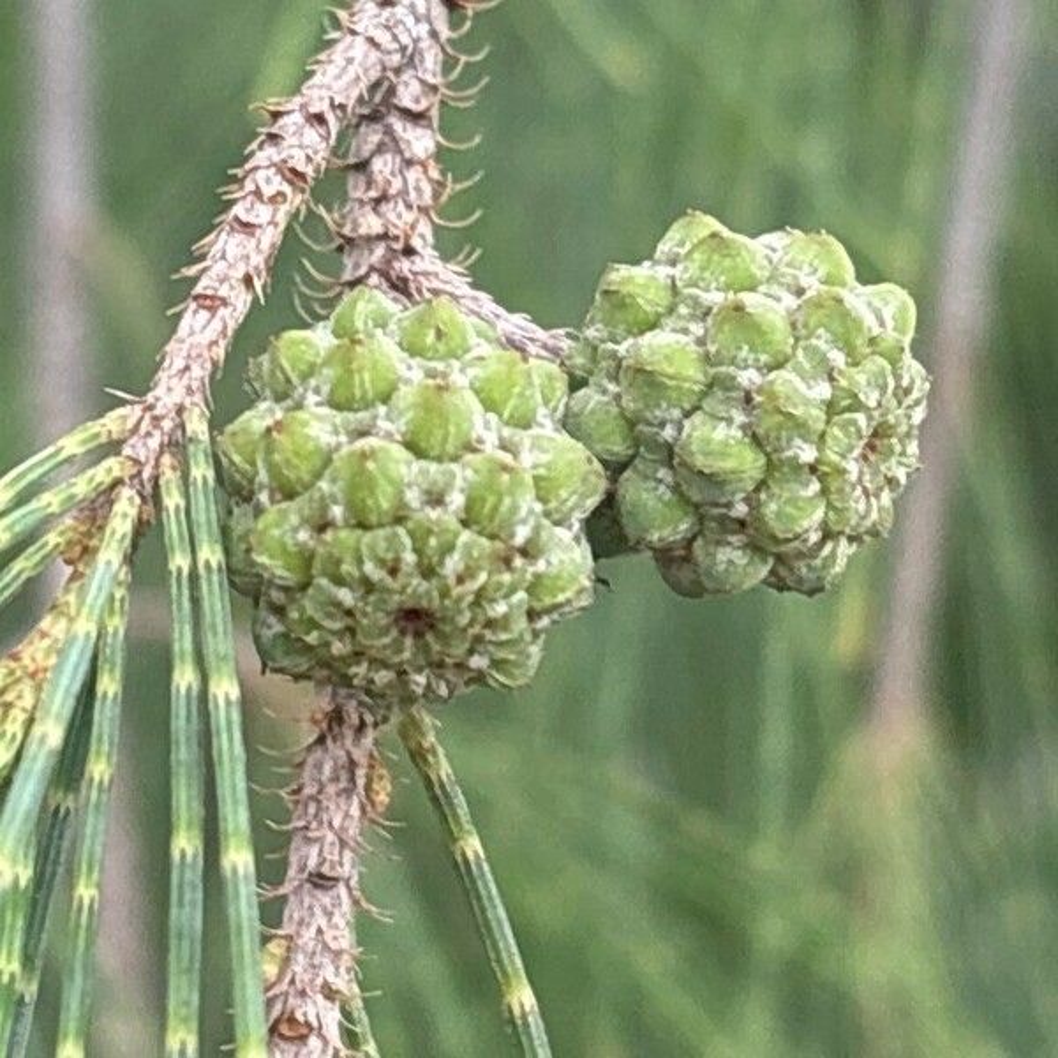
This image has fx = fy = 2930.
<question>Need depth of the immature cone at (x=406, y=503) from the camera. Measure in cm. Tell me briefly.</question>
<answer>Roughly 9.5 cm.</answer>
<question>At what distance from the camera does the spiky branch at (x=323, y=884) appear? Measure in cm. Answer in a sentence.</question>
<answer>It's roughly 10.0 cm from the lens.</answer>
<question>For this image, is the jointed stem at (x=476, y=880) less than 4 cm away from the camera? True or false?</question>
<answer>false</answer>
